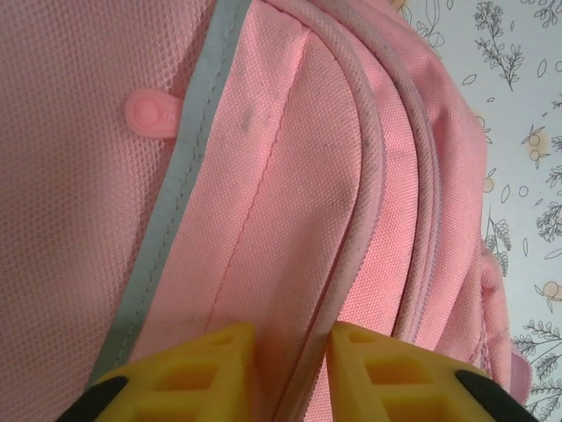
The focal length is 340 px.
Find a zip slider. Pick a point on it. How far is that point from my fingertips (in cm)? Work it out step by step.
Where the fingertips would meet: at (290, 336), depth ≈ 9.4 cm
Zip slider: at (153, 112), depth ≈ 8.3 cm
Ahead = object depth - fingertip depth = 8.3 - 9.4 = -1.1 cm
Right of the fingertips ≈ -3.4 cm
Down from the fingertips ≈ -5.9 cm
Distance = √(ahead² + right² + down²) = √((-1.1)² + (-3.4)² + (-5.9)²) = 6.9 cm
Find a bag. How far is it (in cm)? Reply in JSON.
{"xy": [328, 207], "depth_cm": 8.3}
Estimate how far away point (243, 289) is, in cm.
9.1
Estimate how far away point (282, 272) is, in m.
0.088
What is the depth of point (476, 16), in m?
0.205
